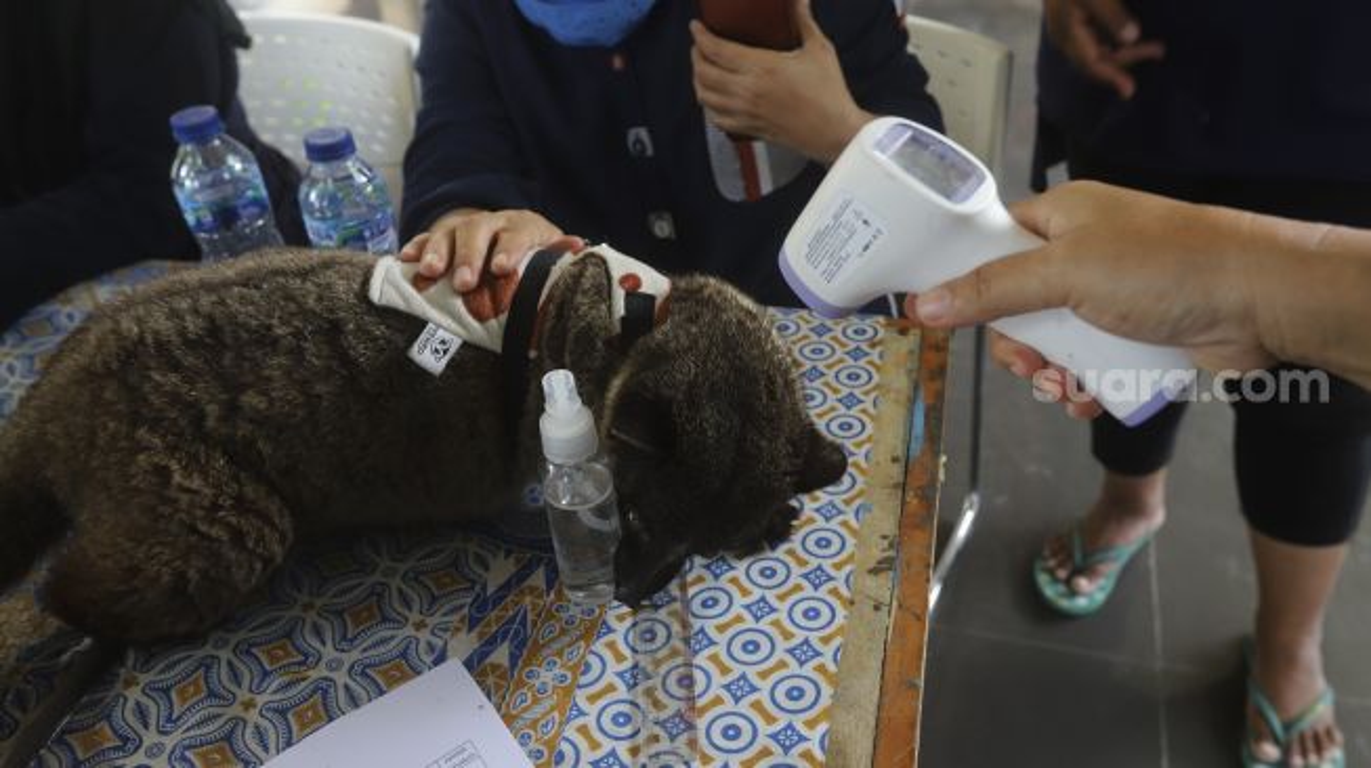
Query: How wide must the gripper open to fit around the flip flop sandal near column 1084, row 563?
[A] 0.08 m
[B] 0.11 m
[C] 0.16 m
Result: B
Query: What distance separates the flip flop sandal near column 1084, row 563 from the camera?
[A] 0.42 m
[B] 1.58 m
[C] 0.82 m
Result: B
